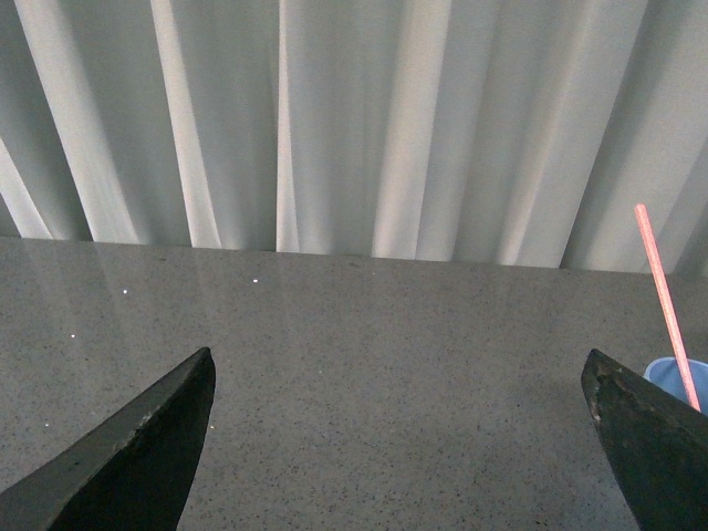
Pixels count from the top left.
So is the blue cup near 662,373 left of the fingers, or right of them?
right
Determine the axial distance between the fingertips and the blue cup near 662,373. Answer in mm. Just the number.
188
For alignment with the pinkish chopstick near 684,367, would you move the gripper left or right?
right
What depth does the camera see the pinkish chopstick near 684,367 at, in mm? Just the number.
336
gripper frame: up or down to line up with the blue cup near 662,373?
down
